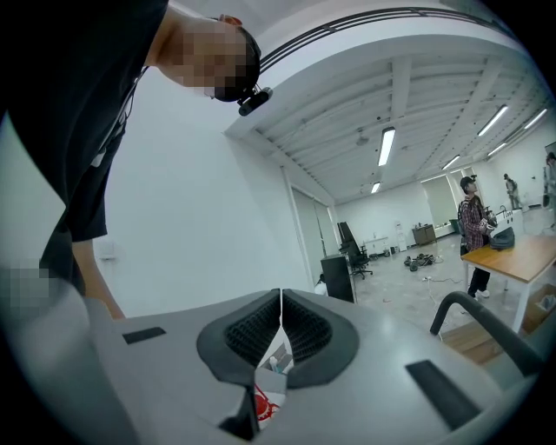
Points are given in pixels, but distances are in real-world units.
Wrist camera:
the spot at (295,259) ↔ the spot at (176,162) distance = 1.60 meters
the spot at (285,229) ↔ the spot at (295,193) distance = 1.37 meters
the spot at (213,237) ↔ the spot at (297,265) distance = 1.18 meters
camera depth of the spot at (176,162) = 0.71 meters
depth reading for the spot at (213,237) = 0.84 meters
